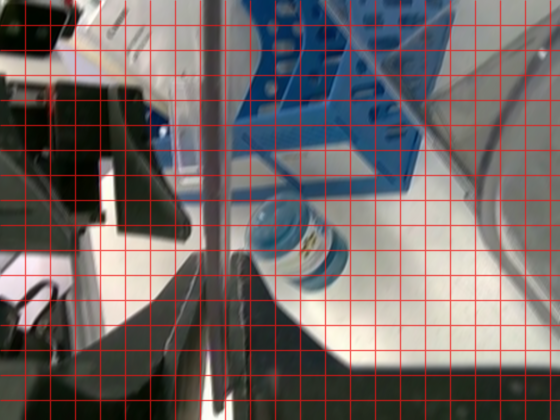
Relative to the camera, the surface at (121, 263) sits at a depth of 0.739 m.
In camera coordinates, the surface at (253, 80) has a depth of 0.522 m.
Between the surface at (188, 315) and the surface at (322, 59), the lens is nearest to the surface at (188, 315).
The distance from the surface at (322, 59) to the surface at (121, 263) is 0.396 m.
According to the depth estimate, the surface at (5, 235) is 0.287 m from the camera.
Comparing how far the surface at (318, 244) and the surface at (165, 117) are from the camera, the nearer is the surface at (318, 244).
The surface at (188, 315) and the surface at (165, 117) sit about 0.506 m from each other.
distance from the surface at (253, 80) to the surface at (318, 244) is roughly 0.165 m
